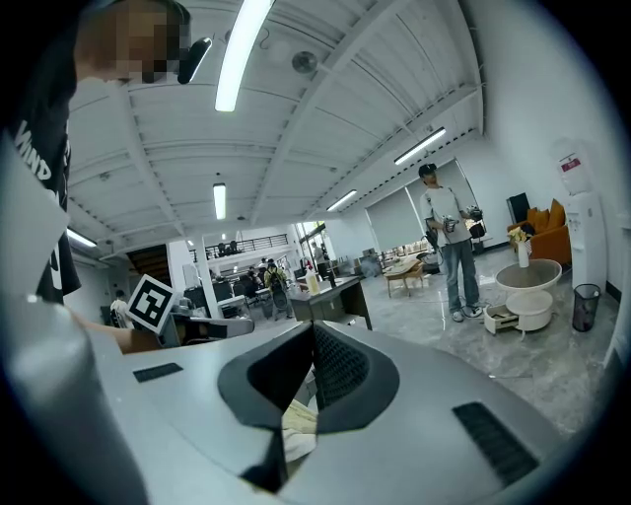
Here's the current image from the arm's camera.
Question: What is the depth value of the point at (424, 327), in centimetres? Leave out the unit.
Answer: 132

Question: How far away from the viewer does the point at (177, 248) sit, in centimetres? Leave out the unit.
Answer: 368

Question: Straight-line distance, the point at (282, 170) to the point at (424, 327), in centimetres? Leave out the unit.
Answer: 319

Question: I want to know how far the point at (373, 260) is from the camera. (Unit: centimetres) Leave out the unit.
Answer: 451

